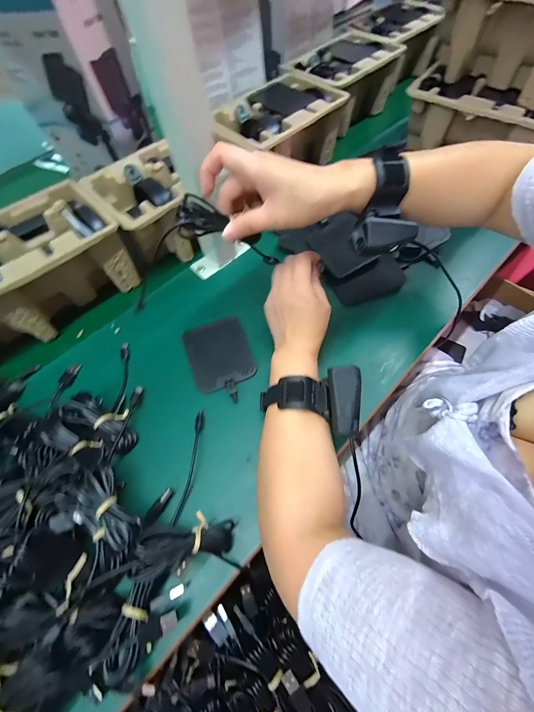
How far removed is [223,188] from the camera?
27.5 centimetres

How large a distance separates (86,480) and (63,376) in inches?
6.62

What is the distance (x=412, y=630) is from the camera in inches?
6.21

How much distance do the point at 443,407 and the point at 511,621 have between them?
163mm

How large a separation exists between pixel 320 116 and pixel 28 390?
1.945 ft

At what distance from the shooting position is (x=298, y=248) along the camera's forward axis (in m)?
0.45

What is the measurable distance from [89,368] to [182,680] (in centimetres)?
36.2

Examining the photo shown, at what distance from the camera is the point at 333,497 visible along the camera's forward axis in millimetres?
261

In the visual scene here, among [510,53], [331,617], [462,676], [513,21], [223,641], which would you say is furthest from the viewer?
[510,53]

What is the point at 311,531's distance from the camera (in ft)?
0.78

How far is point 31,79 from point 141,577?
2.253 ft

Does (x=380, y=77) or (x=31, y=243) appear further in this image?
(x=380, y=77)

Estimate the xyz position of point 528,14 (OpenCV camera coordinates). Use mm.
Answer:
(343, -447, 361)

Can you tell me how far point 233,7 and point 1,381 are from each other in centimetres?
63.5

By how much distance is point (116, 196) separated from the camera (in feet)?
1.44

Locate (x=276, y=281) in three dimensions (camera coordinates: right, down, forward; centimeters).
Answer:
(1.3, -9.1, 34.7)

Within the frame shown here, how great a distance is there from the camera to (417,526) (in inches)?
8.43

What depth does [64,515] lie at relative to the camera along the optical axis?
0.28 metres

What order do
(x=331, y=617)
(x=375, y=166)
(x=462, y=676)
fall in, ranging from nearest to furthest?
(x=462, y=676) < (x=331, y=617) < (x=375, y=166)

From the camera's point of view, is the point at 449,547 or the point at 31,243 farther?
the point at 31,243

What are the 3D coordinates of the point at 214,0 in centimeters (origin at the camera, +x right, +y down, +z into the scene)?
(-7.4, -51.5, 41.2)

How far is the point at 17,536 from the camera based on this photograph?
0.842ft

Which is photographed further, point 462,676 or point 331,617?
point 331,617
